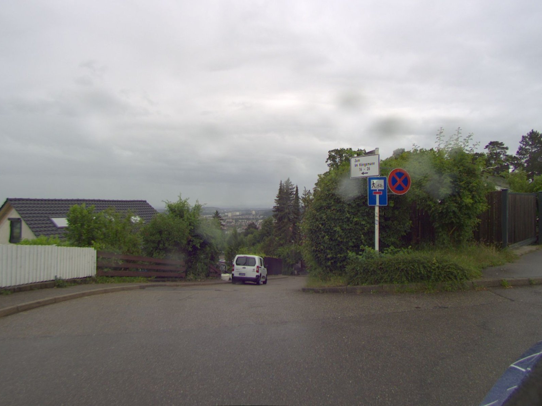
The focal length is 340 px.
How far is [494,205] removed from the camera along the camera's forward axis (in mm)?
8602

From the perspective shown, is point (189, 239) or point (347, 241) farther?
point (189, 239)

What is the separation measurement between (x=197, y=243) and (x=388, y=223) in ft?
40.9

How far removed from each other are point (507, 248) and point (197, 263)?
1736cm

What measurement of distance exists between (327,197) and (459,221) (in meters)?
2.94

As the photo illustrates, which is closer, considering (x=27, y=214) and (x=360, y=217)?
(x=360, y=217)

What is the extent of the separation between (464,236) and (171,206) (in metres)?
15.6

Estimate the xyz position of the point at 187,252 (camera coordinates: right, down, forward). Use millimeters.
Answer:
(-4822, 2710, 19052)

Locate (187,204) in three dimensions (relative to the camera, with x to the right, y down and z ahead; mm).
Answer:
(-4835, 108, 19157)

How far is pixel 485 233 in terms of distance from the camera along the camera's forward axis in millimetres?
8693

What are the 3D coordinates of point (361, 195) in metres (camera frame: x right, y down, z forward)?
(2.18, -0.19, 8.29)

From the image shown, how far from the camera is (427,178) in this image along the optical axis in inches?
302

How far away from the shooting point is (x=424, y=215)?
9.29 metres

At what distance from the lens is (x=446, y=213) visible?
24.8ft

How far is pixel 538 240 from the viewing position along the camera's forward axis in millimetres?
11506

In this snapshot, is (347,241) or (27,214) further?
(27,214)

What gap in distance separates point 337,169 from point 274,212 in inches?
2312

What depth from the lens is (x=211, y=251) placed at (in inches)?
903

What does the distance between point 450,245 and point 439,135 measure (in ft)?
7.86

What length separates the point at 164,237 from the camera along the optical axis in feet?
52.0

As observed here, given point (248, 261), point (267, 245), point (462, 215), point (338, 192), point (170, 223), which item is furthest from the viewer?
point (267, 245)

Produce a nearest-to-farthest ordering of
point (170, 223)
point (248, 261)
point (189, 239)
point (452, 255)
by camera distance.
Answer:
point (452, 255) < point (170, 223) < point (189, 239) < point (248, 261)

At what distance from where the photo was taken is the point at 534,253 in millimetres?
9233
